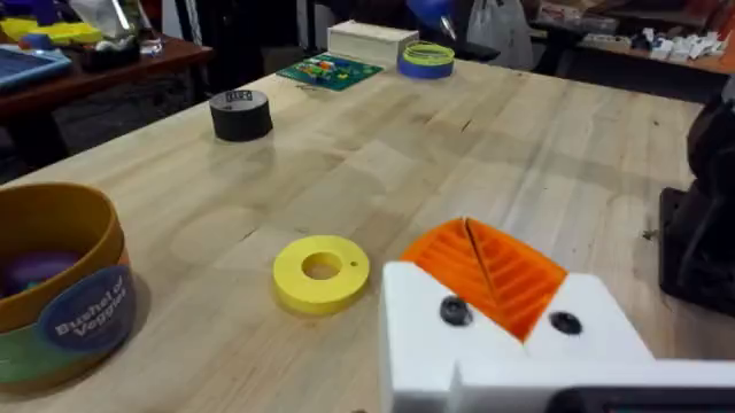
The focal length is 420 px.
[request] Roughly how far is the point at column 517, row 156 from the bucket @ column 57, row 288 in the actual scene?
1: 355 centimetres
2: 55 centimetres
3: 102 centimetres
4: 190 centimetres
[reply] 2: 55 centimetres
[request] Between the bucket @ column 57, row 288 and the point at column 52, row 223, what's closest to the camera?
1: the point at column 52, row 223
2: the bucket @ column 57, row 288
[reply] 2: the bucket @ column 57, row 288
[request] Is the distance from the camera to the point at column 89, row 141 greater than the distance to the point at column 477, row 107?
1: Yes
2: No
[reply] 1: Yes
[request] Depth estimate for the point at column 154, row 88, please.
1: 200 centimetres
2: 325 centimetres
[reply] 2: 325 centimetres
